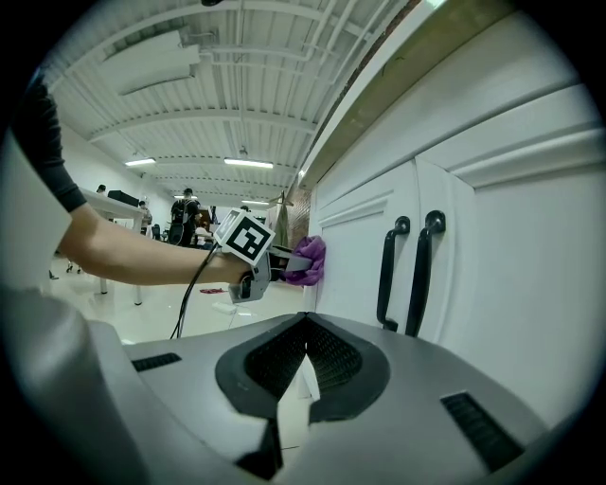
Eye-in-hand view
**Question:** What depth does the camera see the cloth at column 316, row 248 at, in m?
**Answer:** 0.309 m

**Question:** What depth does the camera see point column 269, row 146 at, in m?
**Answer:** 2.888 m

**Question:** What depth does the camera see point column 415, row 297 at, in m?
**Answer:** 0.085 m

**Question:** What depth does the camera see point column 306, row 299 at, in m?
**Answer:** 0.400 m

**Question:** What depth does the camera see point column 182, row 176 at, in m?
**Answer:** 3.742 m

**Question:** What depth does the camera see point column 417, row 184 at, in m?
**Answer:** 0.113 m

